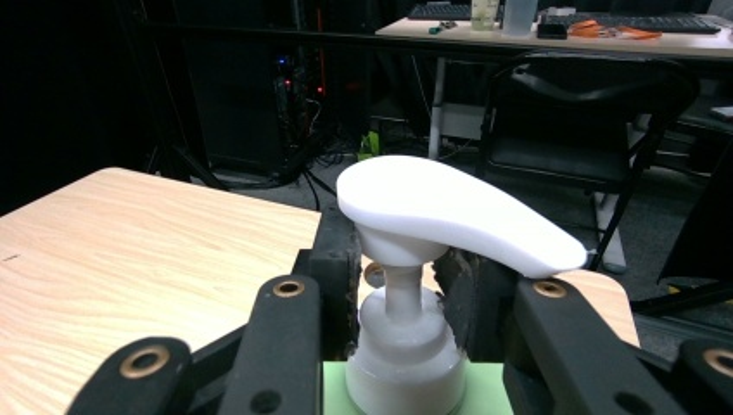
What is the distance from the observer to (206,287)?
42.0 cm

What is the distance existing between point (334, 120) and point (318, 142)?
0.656 feet

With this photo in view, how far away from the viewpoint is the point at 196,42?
151.5cm

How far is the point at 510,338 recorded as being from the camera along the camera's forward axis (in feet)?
0.254

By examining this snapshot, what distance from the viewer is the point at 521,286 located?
0.072 meters

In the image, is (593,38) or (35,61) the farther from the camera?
(35,61)

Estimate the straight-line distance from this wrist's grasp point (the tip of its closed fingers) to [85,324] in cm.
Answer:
41.1

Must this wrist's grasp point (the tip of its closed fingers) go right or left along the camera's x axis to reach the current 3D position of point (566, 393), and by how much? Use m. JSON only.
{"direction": "right", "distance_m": 0.019}

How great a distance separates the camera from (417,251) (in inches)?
3.38

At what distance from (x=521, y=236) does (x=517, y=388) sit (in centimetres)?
2.9

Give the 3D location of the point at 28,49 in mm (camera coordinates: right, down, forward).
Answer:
(-1053, -493, 1168)

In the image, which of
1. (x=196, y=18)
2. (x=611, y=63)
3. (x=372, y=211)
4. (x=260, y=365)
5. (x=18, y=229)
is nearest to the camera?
(x=260, y=365)

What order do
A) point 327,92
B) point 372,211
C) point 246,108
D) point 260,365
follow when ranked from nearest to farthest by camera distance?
point 260,365 < point 372,211 < point 246,108 < point 327,92

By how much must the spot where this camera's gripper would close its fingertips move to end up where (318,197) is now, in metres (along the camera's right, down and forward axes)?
(-0.229, -0.050, 1.655)

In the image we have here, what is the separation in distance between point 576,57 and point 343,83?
4.178 feet

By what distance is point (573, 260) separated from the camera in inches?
2.89

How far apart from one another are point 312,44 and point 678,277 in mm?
1356

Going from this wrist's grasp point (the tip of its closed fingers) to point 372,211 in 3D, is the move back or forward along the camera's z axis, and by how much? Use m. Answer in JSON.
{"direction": "back", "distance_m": 0.032}

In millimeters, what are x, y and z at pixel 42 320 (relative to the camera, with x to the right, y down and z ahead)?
(-330, 116, 381)

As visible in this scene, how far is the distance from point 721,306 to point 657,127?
66.0cm

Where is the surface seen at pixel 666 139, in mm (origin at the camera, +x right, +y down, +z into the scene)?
(1447, -327, 1794)

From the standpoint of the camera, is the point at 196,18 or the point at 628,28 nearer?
the point at 628,28

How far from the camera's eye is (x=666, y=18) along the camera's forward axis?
1121 millimetres

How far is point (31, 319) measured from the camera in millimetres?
383

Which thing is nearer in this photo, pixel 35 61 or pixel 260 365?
pixel 260 365

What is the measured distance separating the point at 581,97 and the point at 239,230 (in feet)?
2.917

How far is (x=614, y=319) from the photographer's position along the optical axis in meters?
0.375
